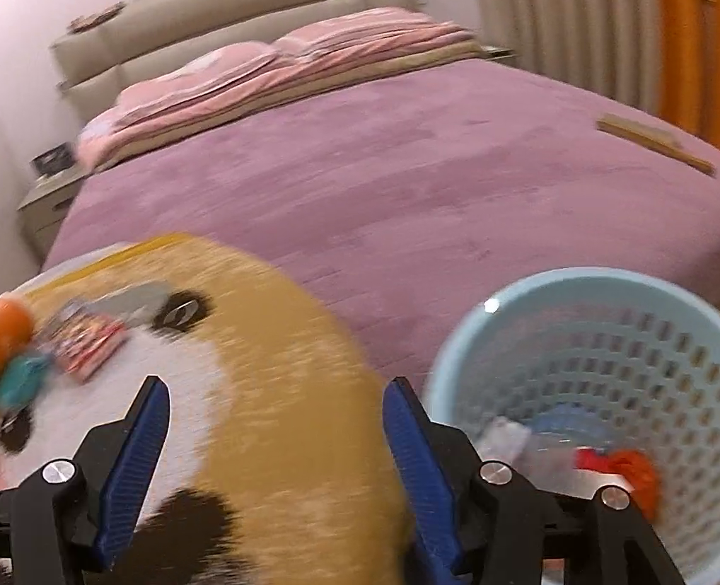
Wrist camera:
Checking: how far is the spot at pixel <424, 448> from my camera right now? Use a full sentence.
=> Looking through the camera, the spot at pixel <424, 448> is about 9.6 cm away.
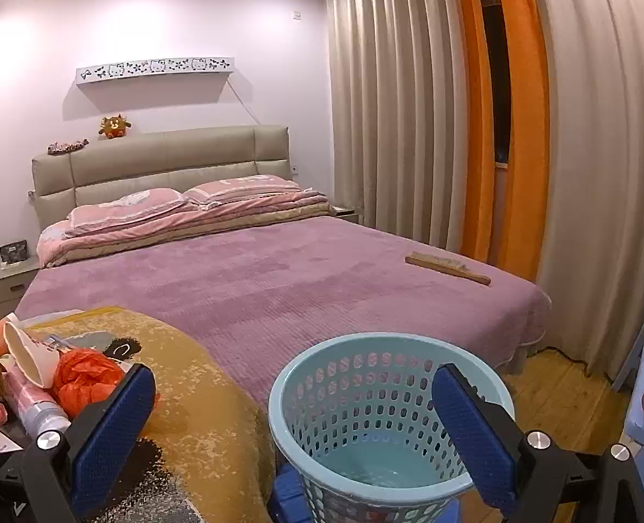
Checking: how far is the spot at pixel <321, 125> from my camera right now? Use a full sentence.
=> Looking through the camera, the spot at pixel <321, 125> is about 279.4 cm away.
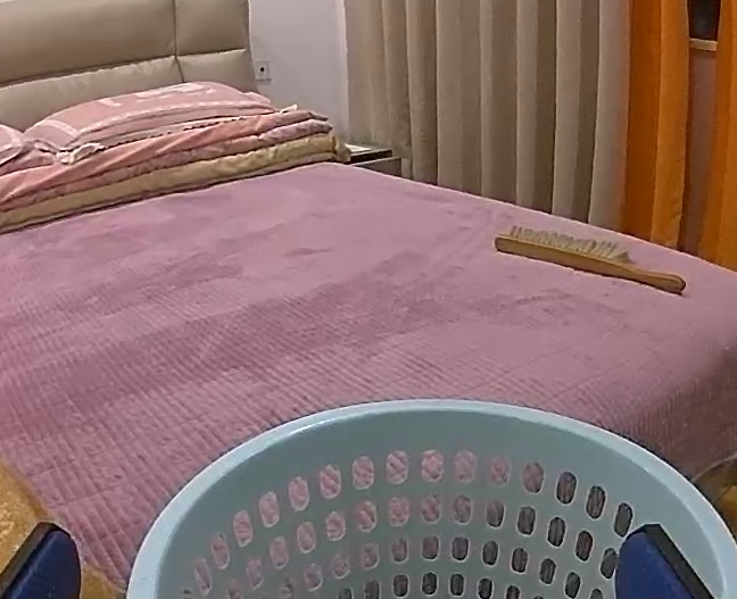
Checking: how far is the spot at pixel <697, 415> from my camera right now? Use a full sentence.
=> Looking through the camera, the spot at pixel <697, 415> is about 86.7 cm away.
